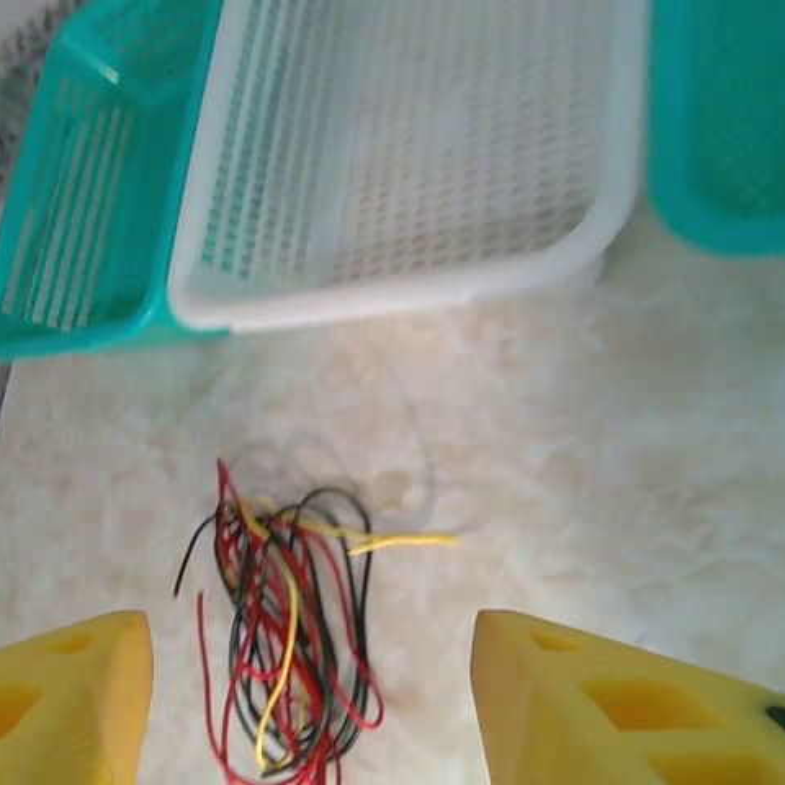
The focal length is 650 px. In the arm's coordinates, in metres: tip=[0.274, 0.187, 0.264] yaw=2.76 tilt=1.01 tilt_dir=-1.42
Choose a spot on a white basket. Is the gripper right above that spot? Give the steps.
White basket: pixel (403, 154)
Going straight down, the gripper lands at: (672, 643)
Offset right in the image ≈ -0.104 m
Offset up in the image ≈ 0.312 m
Image right, in the arm's axes = (cos(yaw), sin(yaw)) = (cos(2.76), sin(2.76)) = (-0.928, 0.372)
Image up, in the arm's axes = (-sin(yaw), cos(yaw)) = (-0.372, -0.928)
Move = offset right × image right + offset up × image up = -0.104 × (-0.928, 0.372) + 0.312 × (-0.372, -0.928) = (-0.020, -0.328) m
Goal = tip + move = (0.274, 0.187) + (-0.020, -0.328) = (0.254, -0.141) m
Distance to move = √((-0.020)² + (-0.328)²) = 0.329 m
Lined up (within 0.02 m)? 0.329 ≥ 0.02, so no
